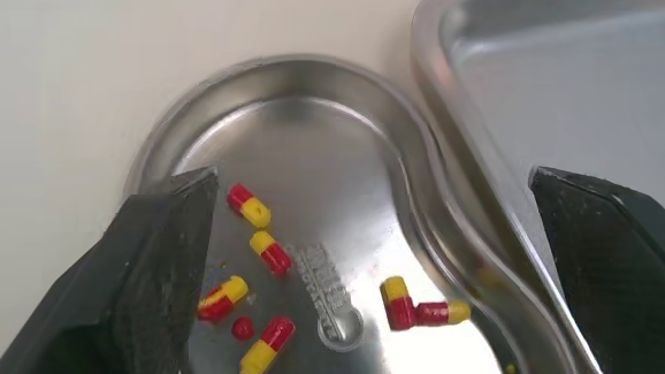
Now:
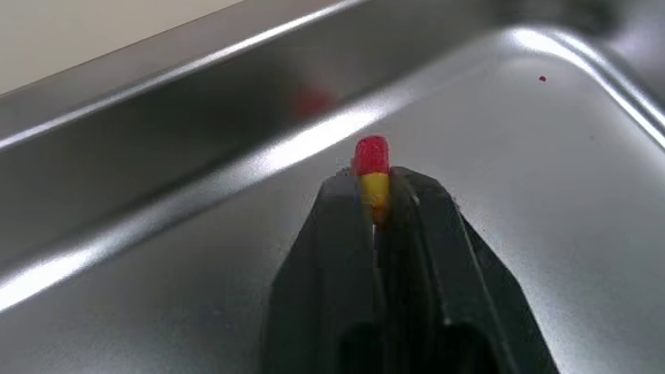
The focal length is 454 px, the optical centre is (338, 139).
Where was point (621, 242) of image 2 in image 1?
out of view
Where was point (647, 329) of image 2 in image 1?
out of view
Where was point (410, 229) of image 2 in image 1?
on the gripper
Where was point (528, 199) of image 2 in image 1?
out of view
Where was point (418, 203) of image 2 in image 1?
on the gripper
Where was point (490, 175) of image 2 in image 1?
out of view
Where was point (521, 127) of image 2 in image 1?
out of view
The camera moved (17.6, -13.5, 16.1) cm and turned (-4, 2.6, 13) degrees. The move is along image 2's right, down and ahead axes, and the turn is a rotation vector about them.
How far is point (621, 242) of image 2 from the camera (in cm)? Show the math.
In image 1: out of view, so can't triangulate
Depth by eye: about 11.3 cm
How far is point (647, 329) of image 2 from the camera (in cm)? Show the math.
In image 1: out of view, so can't triangulate
Depth by eye: about 10.3 cm
